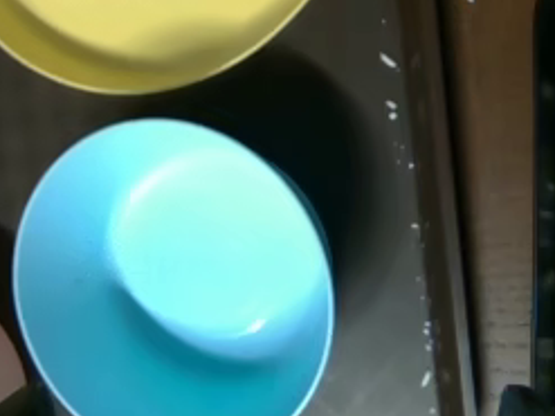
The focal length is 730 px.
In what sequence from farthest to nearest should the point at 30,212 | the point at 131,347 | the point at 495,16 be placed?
the point at 131,347
the point at 30,212
the point at 495,16

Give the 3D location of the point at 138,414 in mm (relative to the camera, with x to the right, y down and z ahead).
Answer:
(-53, 79, 280)

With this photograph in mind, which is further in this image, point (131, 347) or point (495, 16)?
point (131, 347)

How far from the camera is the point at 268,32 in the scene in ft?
0.837

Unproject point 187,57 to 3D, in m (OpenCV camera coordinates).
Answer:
(-0.034, -0.058, 0.276)

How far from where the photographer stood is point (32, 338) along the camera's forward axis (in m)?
0.272

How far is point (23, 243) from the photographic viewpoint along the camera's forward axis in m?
0.271

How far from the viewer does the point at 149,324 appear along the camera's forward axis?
11.77 inches

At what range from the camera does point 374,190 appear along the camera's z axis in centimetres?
26.5

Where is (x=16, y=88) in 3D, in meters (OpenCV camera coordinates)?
(-0.111, -0.051, 0.307)

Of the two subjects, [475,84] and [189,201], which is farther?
[189,201]

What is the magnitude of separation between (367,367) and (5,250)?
0.542 feet

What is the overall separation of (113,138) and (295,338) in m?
0.101

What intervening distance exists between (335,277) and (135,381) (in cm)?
8.9

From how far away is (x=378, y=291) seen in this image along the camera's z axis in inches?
10.63

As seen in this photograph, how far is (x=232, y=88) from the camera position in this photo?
277 millimetres

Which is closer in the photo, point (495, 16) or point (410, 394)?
point (495, 16)

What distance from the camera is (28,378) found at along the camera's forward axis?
12.69 inches

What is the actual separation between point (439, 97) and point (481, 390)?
106 millimetres

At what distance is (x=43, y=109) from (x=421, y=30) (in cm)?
15.9

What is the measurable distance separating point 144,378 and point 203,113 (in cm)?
10.7

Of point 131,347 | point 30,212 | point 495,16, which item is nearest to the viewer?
point 495,16

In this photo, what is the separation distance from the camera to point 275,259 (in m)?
0.278
